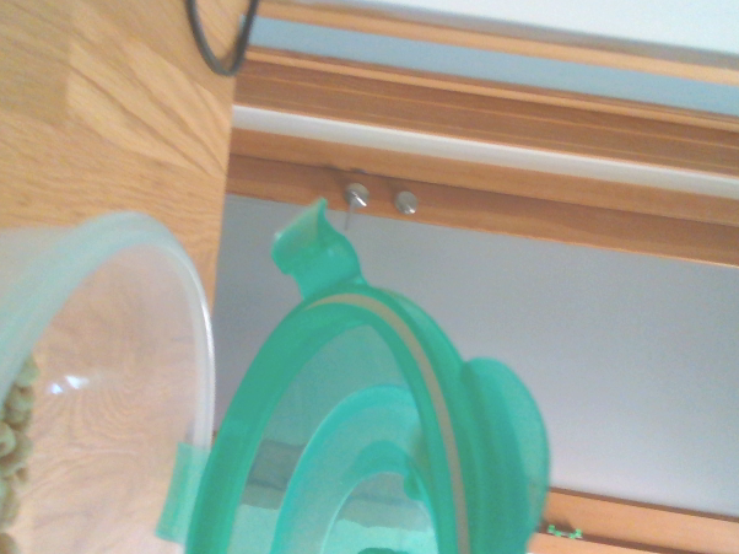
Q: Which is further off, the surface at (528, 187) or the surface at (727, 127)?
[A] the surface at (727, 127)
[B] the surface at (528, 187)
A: B
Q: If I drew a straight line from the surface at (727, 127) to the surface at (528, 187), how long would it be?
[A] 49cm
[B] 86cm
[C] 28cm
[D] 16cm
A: A
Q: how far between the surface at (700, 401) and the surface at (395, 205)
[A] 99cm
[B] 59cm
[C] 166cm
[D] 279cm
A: A
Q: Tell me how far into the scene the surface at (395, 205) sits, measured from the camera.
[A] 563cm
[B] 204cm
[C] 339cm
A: B
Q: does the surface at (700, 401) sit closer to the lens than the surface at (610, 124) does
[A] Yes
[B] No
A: B
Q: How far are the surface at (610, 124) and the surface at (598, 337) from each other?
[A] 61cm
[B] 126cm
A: A
